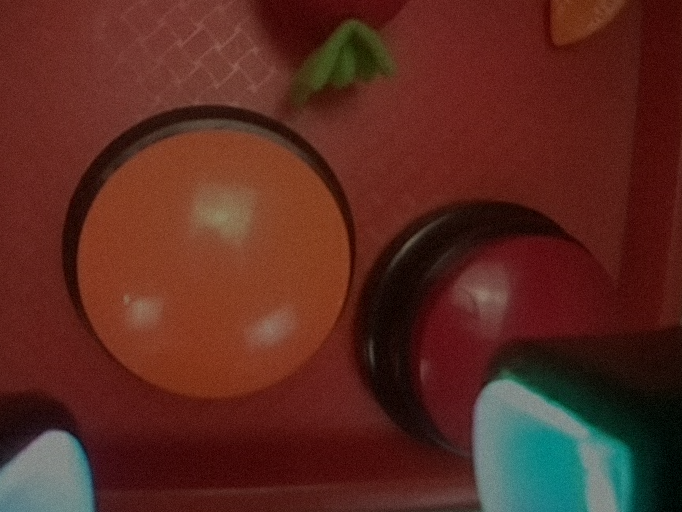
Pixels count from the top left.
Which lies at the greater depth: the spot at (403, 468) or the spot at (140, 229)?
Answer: The spot at (403, 468).
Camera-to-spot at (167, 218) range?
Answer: 5.0 in.
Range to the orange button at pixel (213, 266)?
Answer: 5.2 in.
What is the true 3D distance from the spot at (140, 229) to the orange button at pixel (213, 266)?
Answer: 0.8 in.
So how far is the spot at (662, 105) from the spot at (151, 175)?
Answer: 7.1 in.
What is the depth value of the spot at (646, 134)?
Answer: 7.8 in.
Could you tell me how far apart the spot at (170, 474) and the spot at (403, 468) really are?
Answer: 3.1 in.
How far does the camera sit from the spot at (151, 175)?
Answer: 5.0 in.
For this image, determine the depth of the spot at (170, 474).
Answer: 6.5 in.
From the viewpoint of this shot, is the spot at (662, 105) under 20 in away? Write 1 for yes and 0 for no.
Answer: 1
